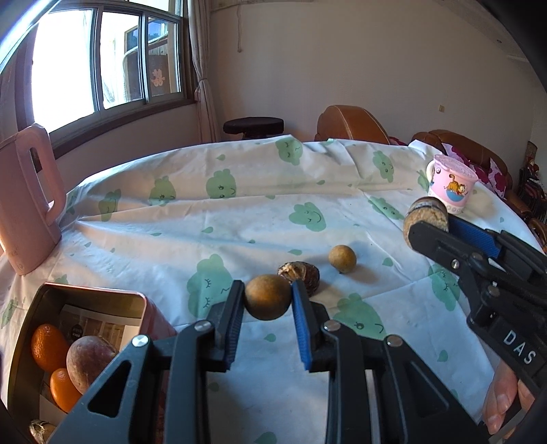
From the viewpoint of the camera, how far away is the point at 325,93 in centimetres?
184.7

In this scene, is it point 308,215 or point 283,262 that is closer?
point 283,262

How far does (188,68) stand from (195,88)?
245mm

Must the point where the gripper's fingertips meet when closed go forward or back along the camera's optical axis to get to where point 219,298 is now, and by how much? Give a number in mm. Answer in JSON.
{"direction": "forward", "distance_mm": 34}

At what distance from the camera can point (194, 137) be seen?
6.309 ft

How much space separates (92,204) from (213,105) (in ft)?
6.981

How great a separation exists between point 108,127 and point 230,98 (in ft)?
5.033

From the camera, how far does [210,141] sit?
2028 mm

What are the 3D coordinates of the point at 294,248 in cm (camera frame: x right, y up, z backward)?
(2.8, -1.5, -21.3)

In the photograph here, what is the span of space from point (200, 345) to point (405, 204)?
34.6cm

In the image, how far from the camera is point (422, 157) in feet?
1.147

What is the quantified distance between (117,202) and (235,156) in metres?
0.201

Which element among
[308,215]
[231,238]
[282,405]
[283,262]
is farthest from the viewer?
[308,215]

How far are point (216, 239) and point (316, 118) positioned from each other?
232.1 centimetres

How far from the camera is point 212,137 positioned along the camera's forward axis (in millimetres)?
2021

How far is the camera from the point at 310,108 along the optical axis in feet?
6.540

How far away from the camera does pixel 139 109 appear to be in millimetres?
1126

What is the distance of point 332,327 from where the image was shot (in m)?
0.077

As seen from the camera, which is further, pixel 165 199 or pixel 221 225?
pixel 165 199

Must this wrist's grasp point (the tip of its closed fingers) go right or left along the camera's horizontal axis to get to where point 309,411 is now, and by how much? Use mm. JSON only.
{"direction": "right", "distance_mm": 27}

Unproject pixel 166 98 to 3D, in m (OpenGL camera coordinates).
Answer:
(-0.918, 1.228, -1.446)

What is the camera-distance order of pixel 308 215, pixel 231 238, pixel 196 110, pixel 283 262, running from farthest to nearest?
pixel 196 110
pixel 308 215
pixel 231 238
pixel 283 262

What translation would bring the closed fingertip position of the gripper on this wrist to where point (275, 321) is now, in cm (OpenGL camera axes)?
(0.6, -3.3, -1.9)

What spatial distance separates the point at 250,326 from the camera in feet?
0.480

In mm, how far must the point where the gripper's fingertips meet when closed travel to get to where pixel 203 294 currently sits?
69

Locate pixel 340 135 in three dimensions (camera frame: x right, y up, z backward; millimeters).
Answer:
(476, 640, -1199)

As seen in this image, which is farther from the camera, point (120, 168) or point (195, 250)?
point (120, 168)
